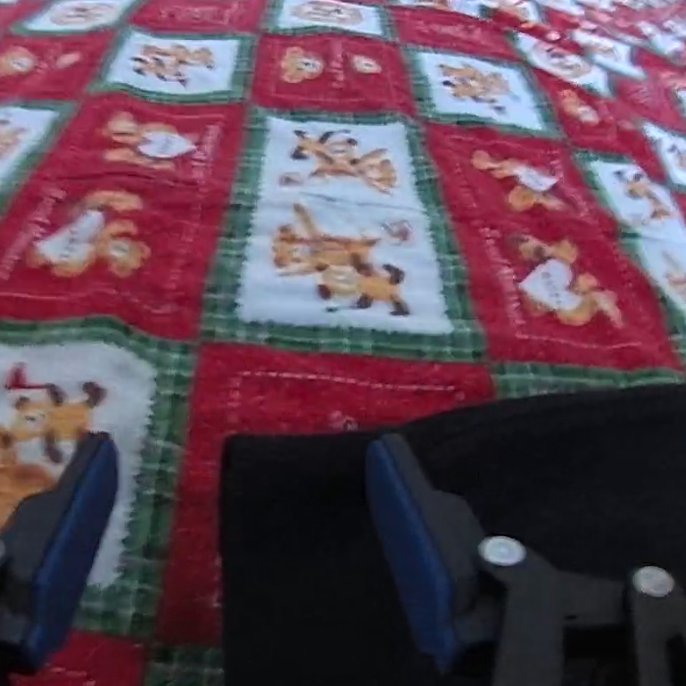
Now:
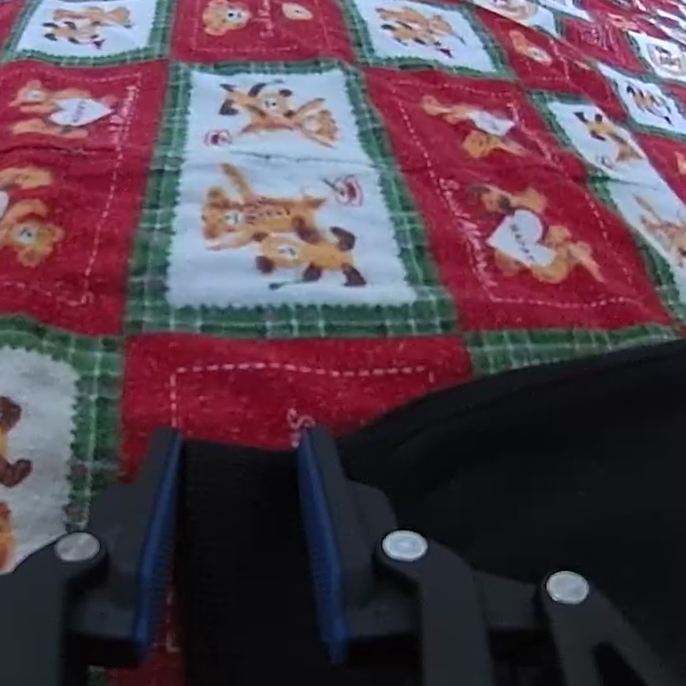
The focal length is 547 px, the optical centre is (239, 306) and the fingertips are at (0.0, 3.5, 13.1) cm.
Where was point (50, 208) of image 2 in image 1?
[140, 229]
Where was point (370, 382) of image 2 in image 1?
[406, 394]
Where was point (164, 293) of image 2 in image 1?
[235, 309]
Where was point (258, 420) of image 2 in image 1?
[305, 419]
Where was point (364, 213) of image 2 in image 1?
[413, 254]
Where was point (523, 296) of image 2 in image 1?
[547, 335]
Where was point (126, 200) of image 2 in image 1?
[206, 228]
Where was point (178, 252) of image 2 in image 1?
[249, 276]
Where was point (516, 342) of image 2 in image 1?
[536, 373]
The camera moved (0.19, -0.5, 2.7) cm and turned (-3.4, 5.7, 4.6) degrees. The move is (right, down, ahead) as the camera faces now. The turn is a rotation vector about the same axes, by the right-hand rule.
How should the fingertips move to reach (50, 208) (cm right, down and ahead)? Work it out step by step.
In image 1: (140, 229)
Lens distortion: too large to triangulate
Depth by eye ≈ 17.7 cm
Right of the camera ≈ -6.5 cm
Down from the camera ≈ -3.3 cm
From the fingertips = (right, down, depth) - fingertips = (-6.5, -3.3, 17.7) - (0.0, 3.5, 13.1) = (-6.5, -6.8, 4.6) cm
Would the fingertips close on that exact spot? no
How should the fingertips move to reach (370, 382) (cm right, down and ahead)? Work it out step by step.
In image 1: (406, 394)
Lens distortion: too large to triangulate
Depth by eye ≈ 14.0 cm
Right of the camera = (x - centre x) × depth / focal length = (370 - 239) × 14.0 / 547 = 3.4 cm
Down from the camera = (y - centre y) × depth / focal length = (382 - 306) × 14.0 / 547 = 1.9 cm
From the fingertips = (right, down, depth) - fingertips = (3.4, 1.9, 14.0) - (0.0, 3.5, 13.1) = (3.4, -1.6, 0.9) cm
Would the fingertips close on that exact spot? maybe
